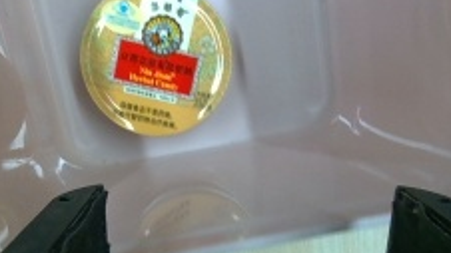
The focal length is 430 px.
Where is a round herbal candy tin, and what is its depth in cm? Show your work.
Pixel: (154, 48)
Edges: (80, 57), (230, 57)
Span in pixels = 230 − 80 = 150 px
Real span ≈ 6.8 cm
Distance from the camera = focal length × real span ÷ span in pixels = 430 × 6.8 ÷ 150 = 19.5 cm
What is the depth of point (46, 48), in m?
0.21
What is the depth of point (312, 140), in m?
0.22
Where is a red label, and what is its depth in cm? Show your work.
Pixel: (164, 72)
Edges: (116, 58), (193, 77)
Span in pixels = √((193 − 116)² + (77 − 58)²) = 79 px
Real span ≈ 3.6 cm
Distance from the camera = focal length × real span ÷ span in pixels = 430 × 3.6 ÷ 79 = 19.6 cm
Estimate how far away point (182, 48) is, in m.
0.20
